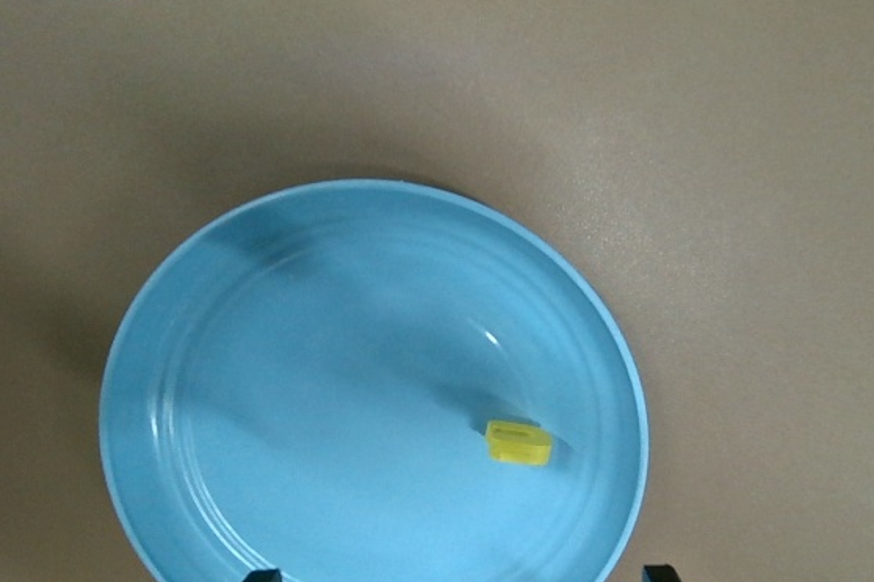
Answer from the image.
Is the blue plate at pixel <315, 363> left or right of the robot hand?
left

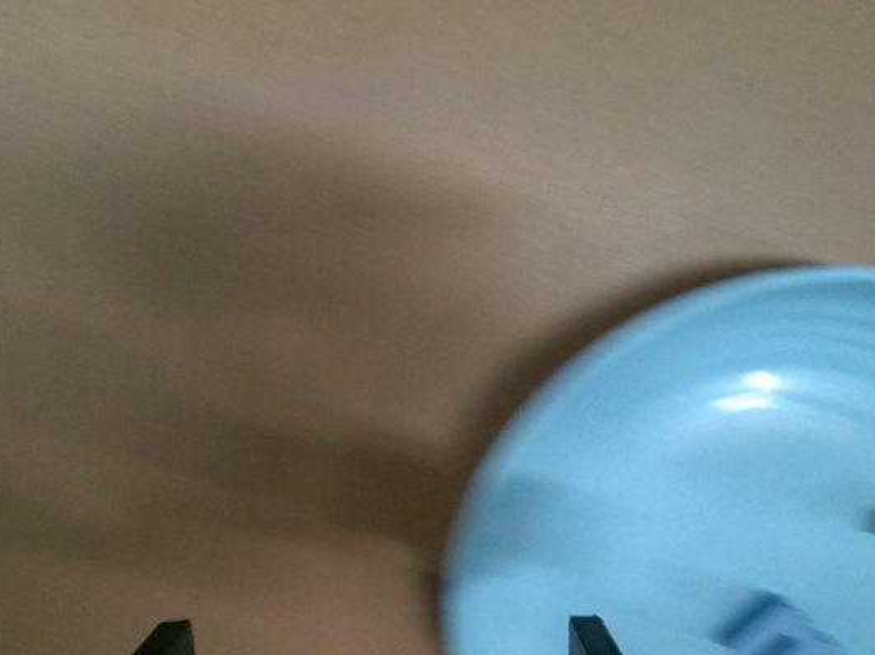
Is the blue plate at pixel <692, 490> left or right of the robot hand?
right

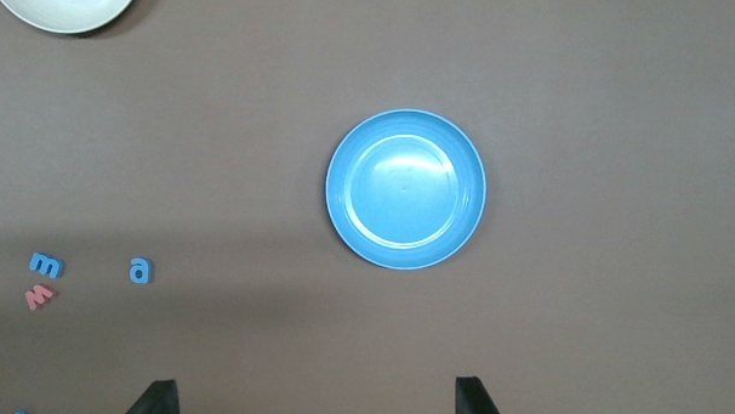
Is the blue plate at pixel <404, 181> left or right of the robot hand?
right

